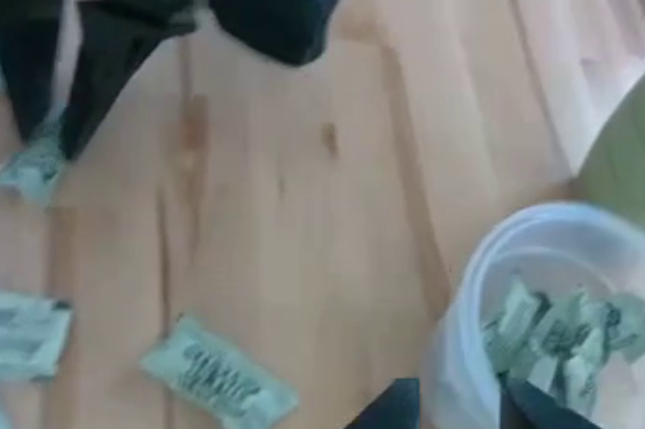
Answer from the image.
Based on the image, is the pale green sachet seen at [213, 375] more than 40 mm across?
Nope
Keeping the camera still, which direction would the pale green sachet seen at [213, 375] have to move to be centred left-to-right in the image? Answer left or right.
Right
